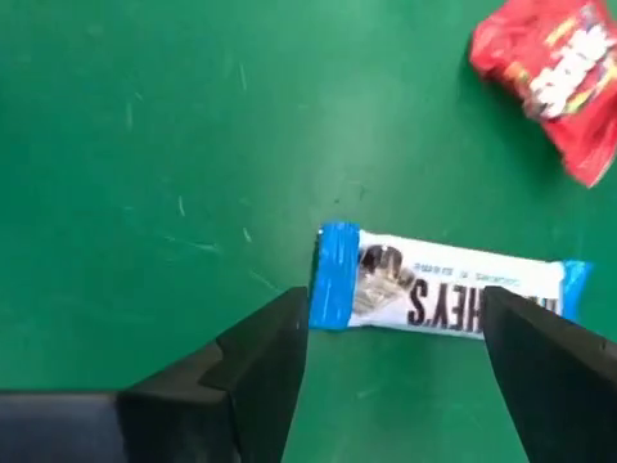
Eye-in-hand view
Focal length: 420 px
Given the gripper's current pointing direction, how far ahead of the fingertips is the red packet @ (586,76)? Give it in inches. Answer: 2.5 inches in the pointing direction.
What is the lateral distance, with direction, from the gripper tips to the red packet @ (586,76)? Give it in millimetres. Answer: Roughly 71 millimetres to the right.
